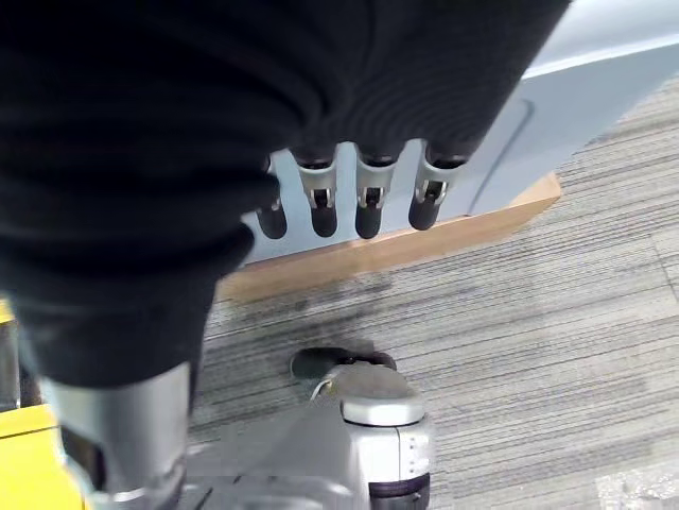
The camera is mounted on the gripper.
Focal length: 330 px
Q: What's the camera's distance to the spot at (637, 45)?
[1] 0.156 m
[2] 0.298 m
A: 1
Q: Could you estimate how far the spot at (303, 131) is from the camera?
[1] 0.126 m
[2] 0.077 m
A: 2
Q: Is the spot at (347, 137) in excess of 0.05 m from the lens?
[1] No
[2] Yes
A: 2
